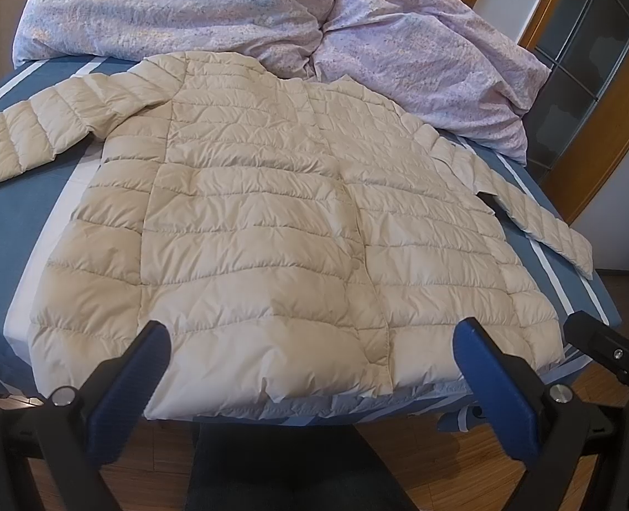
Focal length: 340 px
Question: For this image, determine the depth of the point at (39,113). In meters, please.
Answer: The point at (39,113) appears at a camera distance of 0.295 m.

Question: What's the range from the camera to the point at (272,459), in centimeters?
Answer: Measured from the camera, the point at (272,459) is 40.2 cm away.

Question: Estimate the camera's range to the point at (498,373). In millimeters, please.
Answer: The range from the camera to the point at (498,373) is 79 mm.

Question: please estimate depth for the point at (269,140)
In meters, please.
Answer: The camera sees the point at (269,140) at a depth of 0.384 m.

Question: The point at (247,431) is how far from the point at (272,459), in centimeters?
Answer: The direct distance between the point at (272,459) and the point at (247,431) works out to 6.0 cm.

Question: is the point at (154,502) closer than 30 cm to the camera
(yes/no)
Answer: no

